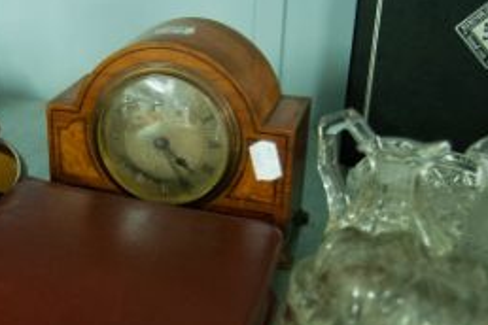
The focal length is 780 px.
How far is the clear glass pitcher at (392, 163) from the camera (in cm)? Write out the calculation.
Edge pixels: (317, 150), (450, 150)
Physical size ≈ 9.6 cm
Apparent size = 450 − 317 = 133 px
Distance = focal length × physical size / apparent size = 780 × 9.6 / 133 = 56.3 cm
